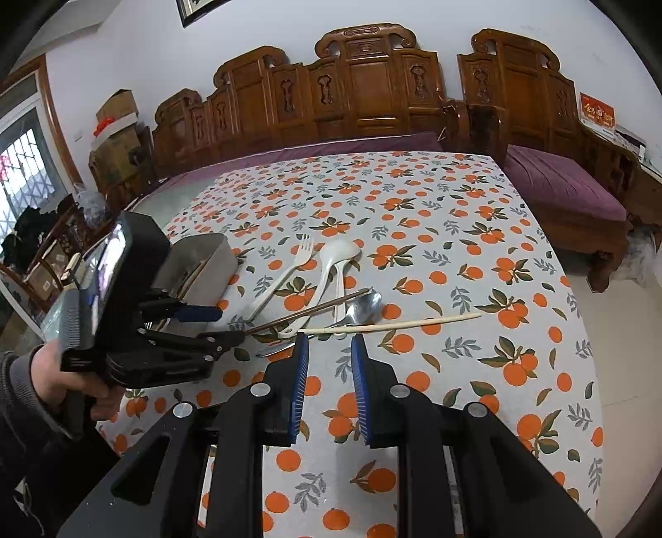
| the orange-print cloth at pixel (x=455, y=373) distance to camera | 20.2 cm. |
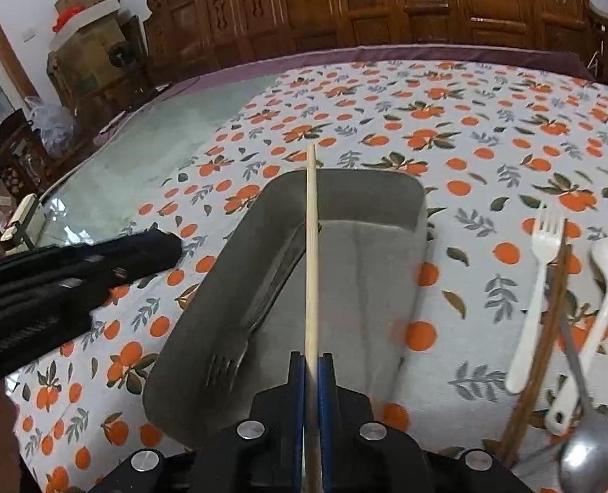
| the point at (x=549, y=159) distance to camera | 27.6 cm. |
